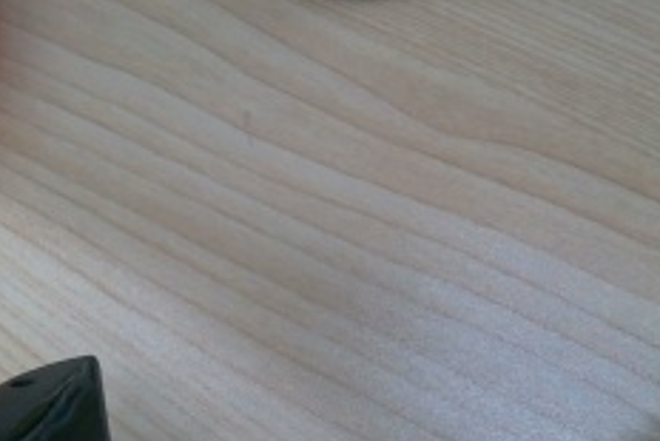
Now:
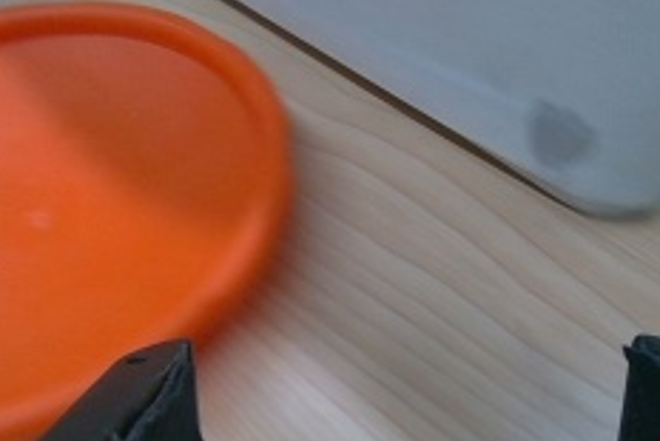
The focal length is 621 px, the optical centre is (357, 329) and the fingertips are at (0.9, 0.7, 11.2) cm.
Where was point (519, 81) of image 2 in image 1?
out of view
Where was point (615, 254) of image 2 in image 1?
[361, 31]
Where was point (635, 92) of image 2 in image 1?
out of view
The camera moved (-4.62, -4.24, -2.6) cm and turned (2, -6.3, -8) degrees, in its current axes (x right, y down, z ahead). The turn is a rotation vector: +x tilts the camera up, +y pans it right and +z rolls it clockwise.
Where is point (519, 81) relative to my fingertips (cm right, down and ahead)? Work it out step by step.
Same point in image 1: out of view, so can't triangulate
Depth: about 15.8 cm
Right of the camera = (x - centre x) * depth / focal length = (519 - 357) * 15.8 / 621 = 4.1 cm
Down from the camera = (y - centre y) * depth / focal length = (81 - 329) * 15.8 / 621 = -6.3 cm
Offset = (right, down, depth) - fingertips = (4.1, -6.3, 15.8) - (0.9, 0.7, 11.2) = (3.2, -7.0, 4.6) cm
Would the fingertips close on that exact spot? no
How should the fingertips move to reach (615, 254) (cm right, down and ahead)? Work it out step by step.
Same point in image 1: (361, 31)
Lens distortion: small
Corrected for the turn = (361, 31) rotated by (-2, 6.3, 8) degrees = (469, 62)
Shift in y = 62 - 254 = -192 px
Pixels from centre = 62 - 329 = -267 px
Depth = (focal length * move down - pixels from centre * move ahead) / shift = (621 * (-4.24) - (-267) * (-2.6)) / (-192) = (-2633.04 - 694.2) / (-192) = -3327.24 / (-192) = 17.3 cm
Right of the camera = (x - centre x) * depth / focal length = (615 - 357) * 17.3 / 621 = 7.2 cm
Down from the camera = (y - centre y) * depth / focal length = (254 - 329) * 17.3 / 621 = -2.1 cm
Offset = (right, down, depth) - fingertips = (7.2, -2.1, 17.3) - (0.9, 0.7, 11.2) = (6.3, -2.8, 6.1) cm
Would the fingertips close on that exact spot? no
